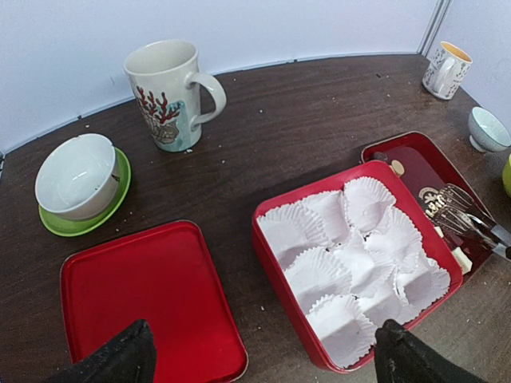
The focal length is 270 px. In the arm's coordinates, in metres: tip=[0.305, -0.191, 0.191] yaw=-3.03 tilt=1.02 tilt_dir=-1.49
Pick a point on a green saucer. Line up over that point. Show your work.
Green saucer: pixel (65, 227)
Going straight down, the gripper lands at: (255, 352)
Gap right in the image ~ -0.249 m
Gap up in the image ~ 0.116 m
Image right, in the arm's axes = (cos(yaw), sin(yaw)) = (cos(-3.03), sin(-3.03)) = (-0.994, -0.111)
Image up, in the arm's axes = (-sin(yaw), cos(yaw)) = (0.111, -0.994)
Move = gap right * image right + gap up * image up = -0.249 * (-0.994, -0.111) + 0.116 * (0.111, -0.994) = (0.260, -0.088) m
Target = tip + move = (0.305, -0.191) + (0.260, -0.088) = (0.565, -0.279) m
Length of the move = sqrt(0.260**2 + (-0.088)**2) = 0.274 m
Lined up to begin with (within 0.02 m)? 0.274 >= 0.02, so no
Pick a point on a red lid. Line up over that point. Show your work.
Red lid: pixel (155, 274)
Going straight down, the gripper lands at: (255, 352)
Gap right in the image ~ -0.113 m
Gap up in the image ~ 0.076 m
Image right, in the arm's axes = (cos(yaw), sin(yaw)) = (cos(-3.03), sin(-3.03)) = (-0.994, -0.111)
Image up, in the arm's axes = (-sin(yaw), cos(yaw)) = (0.111, -0.994)
Move = gap right * image right + gap up * image up = -0.113 * (-0.994, -0.111) + 0.076 * (0.111, -0.994) = (0.121, -0.063) m
Target = tip + move = (0.305, -0.191) + (0.121, -0.063) = (0.426, -0.254) m
Length of the move = sqrt(0.121**2 + (-0.063)**2) = 0.136 m
Lined up to begin with (within 0.02 m)? 0.136 >= 0.02, so no
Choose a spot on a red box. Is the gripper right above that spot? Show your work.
Red box: pixel (435, 247)
Going straight down, the gripper lands at: (255, 352)
Gap right in the image ~ 0.206 m
Gap up in the image ~ 0.097 m
Image right, in the arm's axes = (cos(yaw), sin(yaw)) = (cos(-3.03), sin(-3.03)) = (-0.994, -0.111)
Image up, in the arm's axes = (-sin(yaw), cos(yaw)) = (0.111, -0.994)
Move = gap right * image right + gap up * image up = 0.206 * (-0.994, -0.111) + 0.097 * (0.111, -0.994) = (-0.194, -0.119) m
Target = tip + move = (0.305, -0.191) + (-0.194, -0.119) = (0.111, -0.310) m
Length of the move = sqrt((-0.194)**2 + (-0.119)**2) = 0.228 m
Lined up (within 0.02 m)? 0.228 >= 0.02, so no
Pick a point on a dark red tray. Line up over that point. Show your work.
Dark red tray: pixel (428, 169)
Going straight down, the gripper lands at: (255, 352)
Gap right in the image ~ 0.278 m
Gap up in the image ~ 0.252 m
Image right, in the arm's axes = (cos(yaw), sin(yaw)) = (cos(-3.03), sin(-3.03)) = (-0.994, -0.111)
Image up, in the arm's axes = (-sin(yaw), cos(yaw)) = (0.111, -0.994)
Move = gap right * image right + gap up * image up = 0.278 * (-0.994, -0.111) + 0.252 * (0.111, -0.994) = (-0.248, -0.281) m
Target = tip + move = (0.305, -0.191) + (-0.248, -0.281) = (0.057, -0.472) m
Length of the move = sqrt((-0.248)**2 + (-0.281)**2) = 0.375 m
Lined up to begin with (within 0.02 m)? 0.375 >= 0.02, so no
